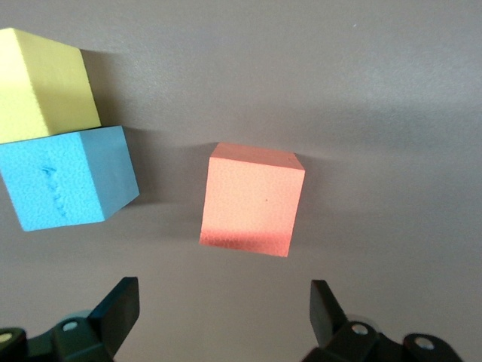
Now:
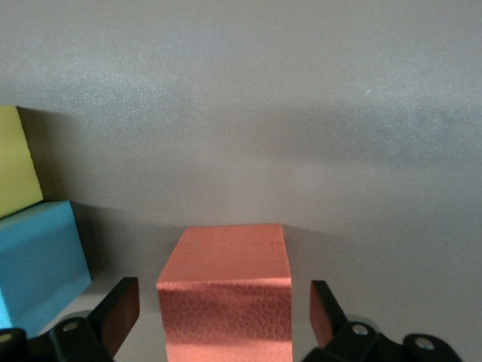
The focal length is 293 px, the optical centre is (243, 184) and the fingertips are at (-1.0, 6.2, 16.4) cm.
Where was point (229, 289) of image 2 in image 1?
[261, 171]
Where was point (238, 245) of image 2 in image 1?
[262, 154]
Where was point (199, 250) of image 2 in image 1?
[234, 151]
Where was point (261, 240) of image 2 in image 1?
[280, 155]
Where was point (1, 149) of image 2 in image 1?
[71, 80]
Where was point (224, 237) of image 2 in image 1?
[251, 149]
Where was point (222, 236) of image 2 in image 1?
[250, 149]
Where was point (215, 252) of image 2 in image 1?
[247, 153]
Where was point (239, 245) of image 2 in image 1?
[263, 154]
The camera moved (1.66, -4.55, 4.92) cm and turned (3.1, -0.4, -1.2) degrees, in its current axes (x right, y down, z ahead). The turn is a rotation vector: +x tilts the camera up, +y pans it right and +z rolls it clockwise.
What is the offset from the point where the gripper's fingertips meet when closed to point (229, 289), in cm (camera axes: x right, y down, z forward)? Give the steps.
Match in image 1: (261, 171)
Lens distortion: small
With the camera's turn undone = (261, 171) rotated by (-3.1, 0.4, 1.2) degrees = (263, 187)
Disparity in y = 187 − 289 = -102 px
Pixels from centre = 187 − 184 = 3 px
Depth = (focal length × move down − pixels from centre × move ahead) ÷ disparity = (293 × (-4.55) − 3 × 4.92) ÷ (-102) = (-1333.15 − 14.76) ÷ (-102) = -1347.91 ÷ (-102) = 13.2 cm
Right of the camera = (x − centre x) × depth ÷ focal length = (229 − 243) × 13.2 ÷ 293 = -0.6 cm
Down from the camera = (y − centre y) × depth ÷ focal length = (289 − 184) × 13.2 ÷ 293 = 4.7 cm
From the fingertips = (right, down, depth) − fingertips = (-0.6, 4.7, 13.2) − (-1.0, 6.2, 16.4) = (0.4, -1.5, -3.2) cm
Between the fingers? maybe
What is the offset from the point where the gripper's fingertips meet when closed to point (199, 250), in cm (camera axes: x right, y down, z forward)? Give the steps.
Match in image 1: (234, 151)
Lens distortion: small
With the camera's turn undone = (234, 151) rotated by (-3.1, 0.4, 1.2) degrees = (237, 167)
Disparity in y = 167 − 250 = -83 px
Pixels from centre = 167 − 184 = -17 px
Depth = (focal length × move down − pixels from centre × move ahead) ÷ disparity = (293 × (-4.55) − (-17) × 4.92) ÷ (-83) = (-1333.15 − (-83.64)) ÷ (-83) = -1249.51 ÷ (-83) = 15.1 cm
Right of the camera = (x − centre x) × depth ÷ focal length = (199 − 243) × 15.1 ÷ 293 = -2.3 cm
Down from the camera = (y − centre y) × depth ÷ focal length = (250 − 184) × 15.1 ÷ 293 = 3.4 cm
From the fingertips = (right, down, depth) − fingertips = (-2.3, 3.4, 15.1) − (-1.0, 6.2, 16.4) = (-1.3, -2.8, -1.3) cm
Between the fingers? no
